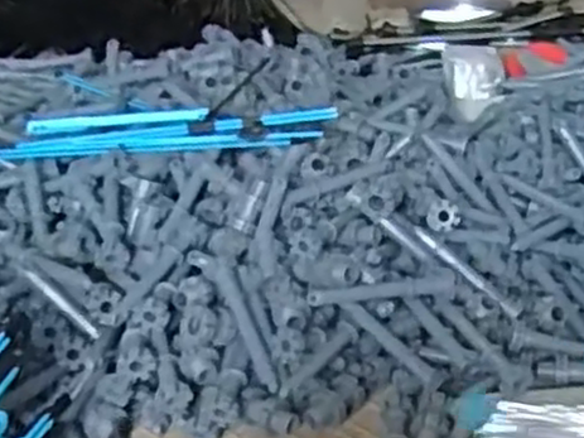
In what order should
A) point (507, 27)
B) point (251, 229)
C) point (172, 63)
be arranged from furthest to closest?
1. point (507, 27)
2. point (172, 63)
3. point (251, 229)

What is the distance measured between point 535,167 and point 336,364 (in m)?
0.24

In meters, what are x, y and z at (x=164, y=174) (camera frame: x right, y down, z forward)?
(-0.090, -0.033, 0.684)

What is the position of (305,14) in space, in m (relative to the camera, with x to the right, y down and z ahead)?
(0.023, -0.276, 1.196)

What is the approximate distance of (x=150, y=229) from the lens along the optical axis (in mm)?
646

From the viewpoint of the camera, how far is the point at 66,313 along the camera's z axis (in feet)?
1.99

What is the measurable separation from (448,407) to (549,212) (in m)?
0.20

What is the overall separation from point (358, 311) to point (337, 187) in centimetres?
10.5

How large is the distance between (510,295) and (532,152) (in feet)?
0.44

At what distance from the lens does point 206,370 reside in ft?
1.89

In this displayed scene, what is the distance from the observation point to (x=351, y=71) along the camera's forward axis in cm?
90.3

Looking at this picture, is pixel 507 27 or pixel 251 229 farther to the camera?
pixel 507 27

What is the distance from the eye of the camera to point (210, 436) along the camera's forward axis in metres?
0.56

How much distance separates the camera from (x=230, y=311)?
59.0cm

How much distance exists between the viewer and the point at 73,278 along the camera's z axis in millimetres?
617

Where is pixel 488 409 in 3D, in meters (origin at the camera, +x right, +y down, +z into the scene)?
(0.121, 0.116, 0.532)

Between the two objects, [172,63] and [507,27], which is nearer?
[172,63]

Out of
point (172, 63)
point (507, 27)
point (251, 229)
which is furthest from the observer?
point (507, 27)

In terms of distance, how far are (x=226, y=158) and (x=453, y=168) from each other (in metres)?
0.17

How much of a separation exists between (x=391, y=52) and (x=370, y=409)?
50.7 cm

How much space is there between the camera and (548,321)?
58.5cm

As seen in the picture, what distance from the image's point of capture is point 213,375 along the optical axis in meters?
0.58
